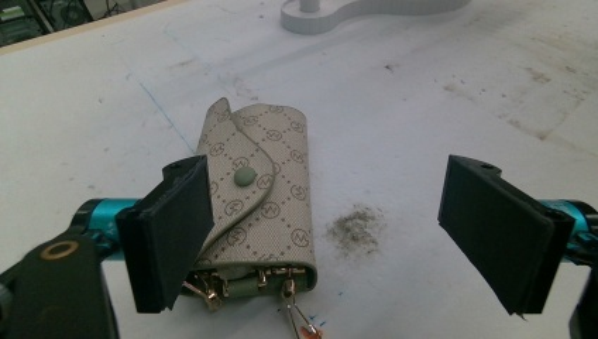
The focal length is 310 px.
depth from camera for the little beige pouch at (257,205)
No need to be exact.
13 cm
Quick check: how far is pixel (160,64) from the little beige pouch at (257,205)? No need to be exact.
20 cm
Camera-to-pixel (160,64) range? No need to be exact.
27 cm
